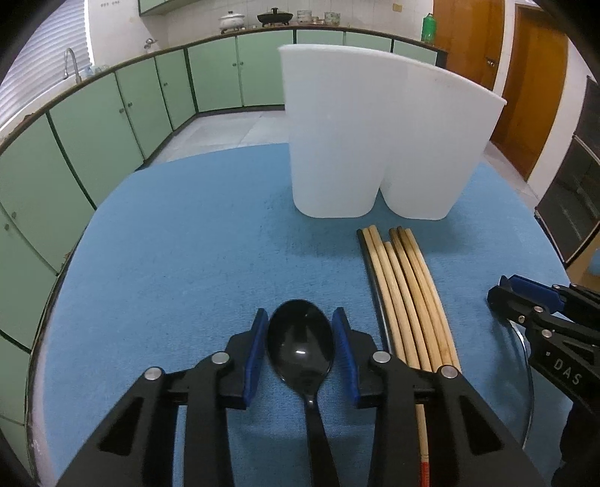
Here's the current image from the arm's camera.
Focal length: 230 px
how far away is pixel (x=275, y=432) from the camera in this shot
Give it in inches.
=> 3.6
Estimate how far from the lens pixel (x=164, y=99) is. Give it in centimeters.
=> 119.6
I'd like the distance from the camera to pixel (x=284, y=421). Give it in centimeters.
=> 9.6
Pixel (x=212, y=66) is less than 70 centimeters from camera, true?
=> no
